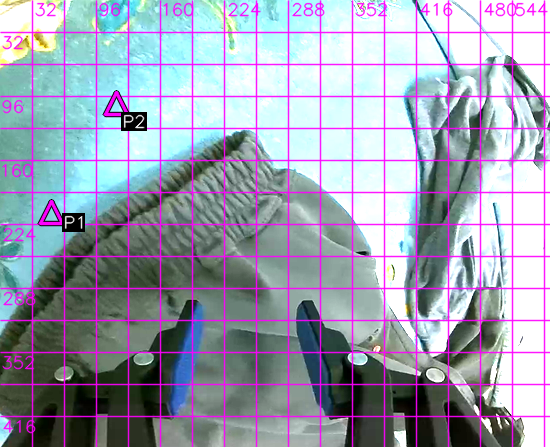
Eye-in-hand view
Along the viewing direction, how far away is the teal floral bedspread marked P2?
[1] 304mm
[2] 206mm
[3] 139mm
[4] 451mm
[3] 139mm
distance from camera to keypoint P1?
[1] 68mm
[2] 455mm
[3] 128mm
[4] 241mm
[3] 128mm
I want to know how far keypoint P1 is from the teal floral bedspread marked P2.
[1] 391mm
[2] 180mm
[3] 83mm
[3] 83mm
